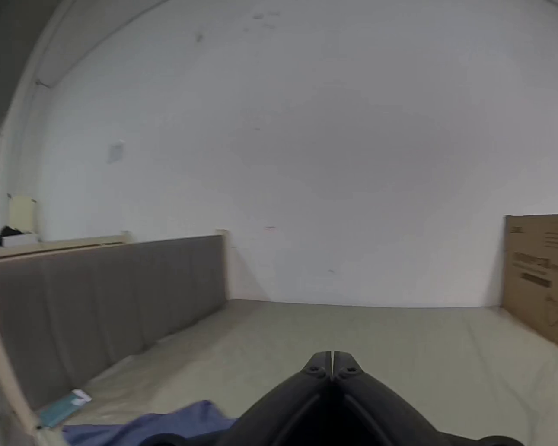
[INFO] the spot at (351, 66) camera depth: 46in
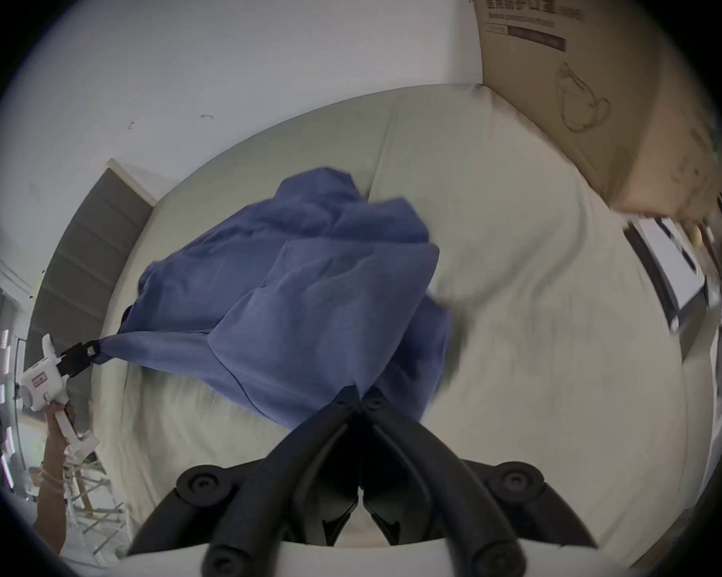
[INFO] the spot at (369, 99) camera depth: 20in
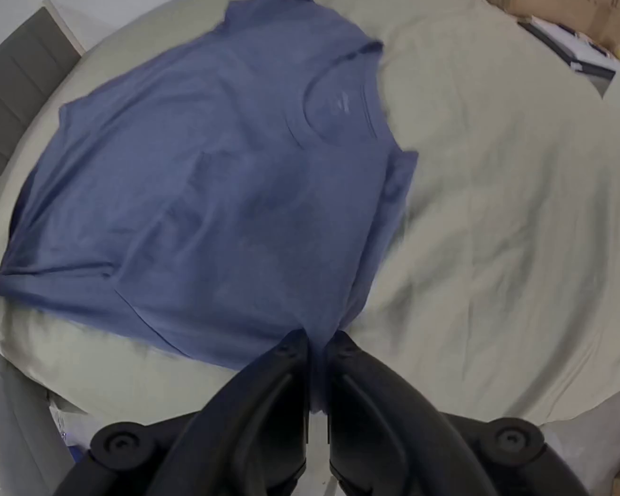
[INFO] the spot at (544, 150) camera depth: 7in
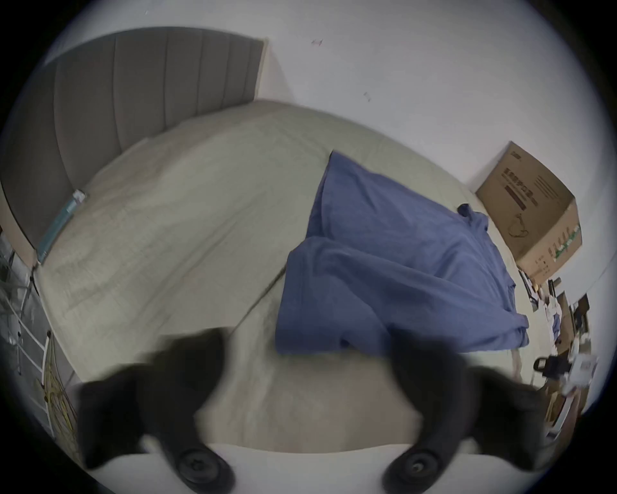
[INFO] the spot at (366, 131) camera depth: 28in
